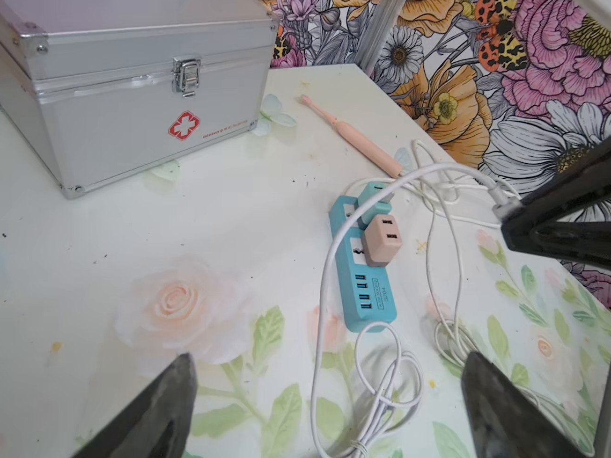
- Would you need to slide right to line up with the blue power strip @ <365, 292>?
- Yes
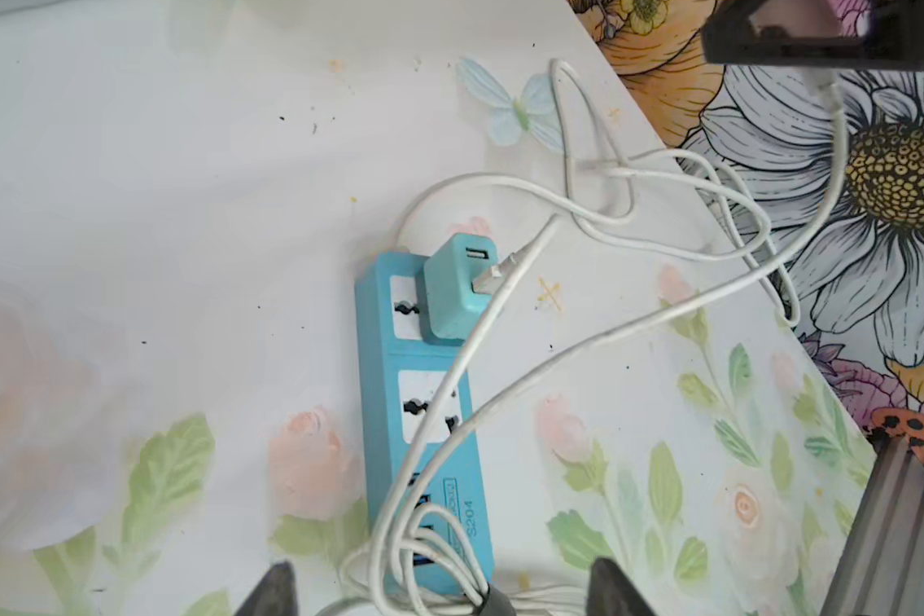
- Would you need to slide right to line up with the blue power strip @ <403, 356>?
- No
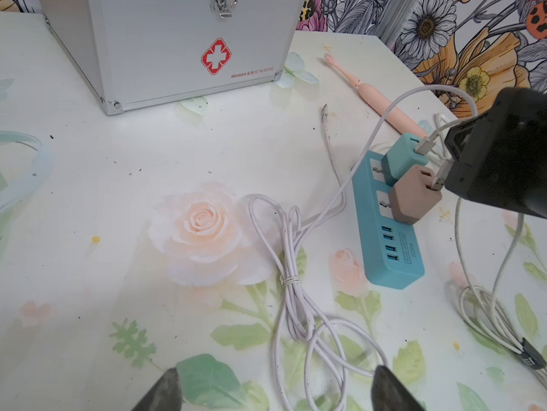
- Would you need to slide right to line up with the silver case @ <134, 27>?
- No
